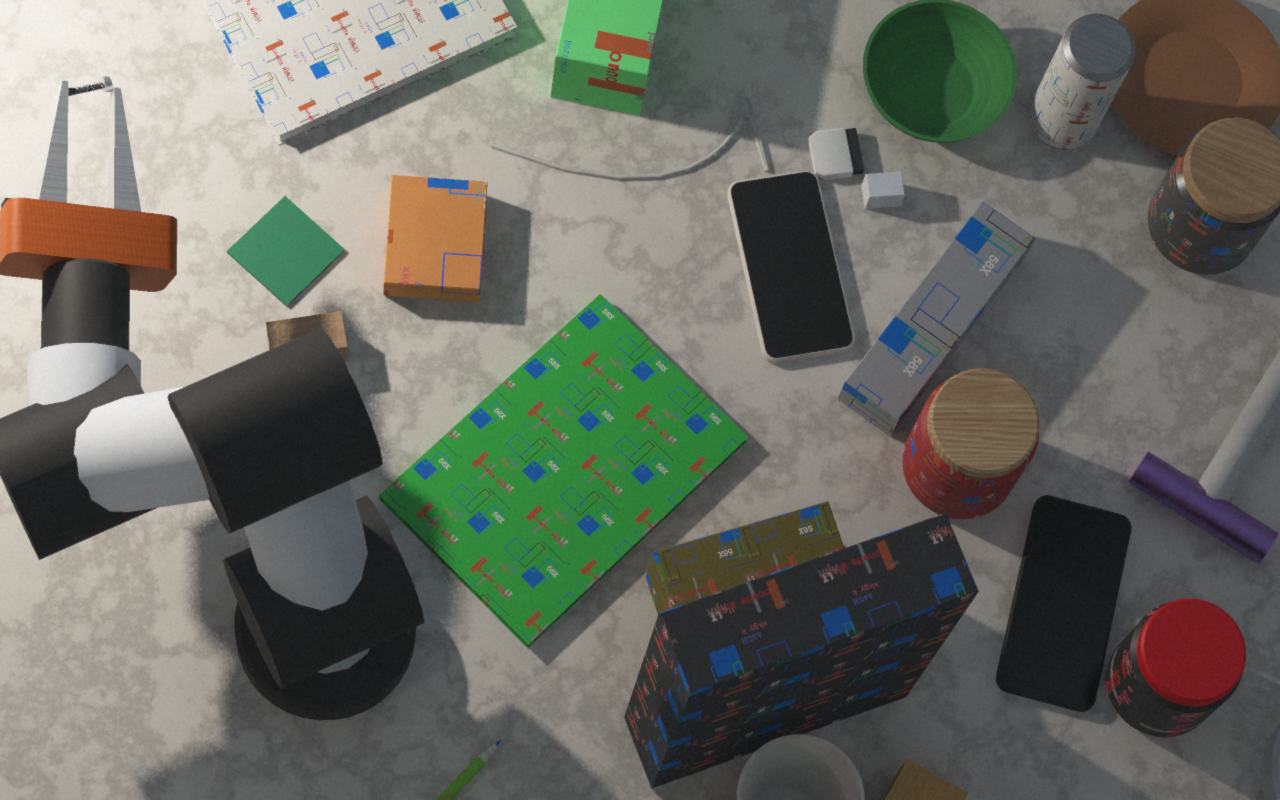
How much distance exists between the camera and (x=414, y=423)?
231.0 cm

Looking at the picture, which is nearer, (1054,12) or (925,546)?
(925,546)

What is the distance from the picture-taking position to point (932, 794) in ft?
7.263

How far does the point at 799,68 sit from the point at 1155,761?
58.2 centimetres

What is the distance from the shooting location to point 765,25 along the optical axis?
2.432 meters

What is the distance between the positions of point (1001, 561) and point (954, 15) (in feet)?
1.379

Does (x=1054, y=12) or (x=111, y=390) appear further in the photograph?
(x=1054, y=12)

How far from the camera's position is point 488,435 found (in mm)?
2301

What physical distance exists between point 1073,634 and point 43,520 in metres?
0.735

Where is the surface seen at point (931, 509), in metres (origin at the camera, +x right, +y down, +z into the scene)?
(0.210, 0.079, 2.312)

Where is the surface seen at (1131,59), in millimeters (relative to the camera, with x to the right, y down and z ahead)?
(352, -244, 2301)

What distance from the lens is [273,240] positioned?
234.2 centimetres

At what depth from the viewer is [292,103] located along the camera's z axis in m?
2.362

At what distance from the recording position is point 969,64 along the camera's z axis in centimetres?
242.8

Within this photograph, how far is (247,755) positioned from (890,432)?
51.6 centimetres

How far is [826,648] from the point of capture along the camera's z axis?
6.528 feet
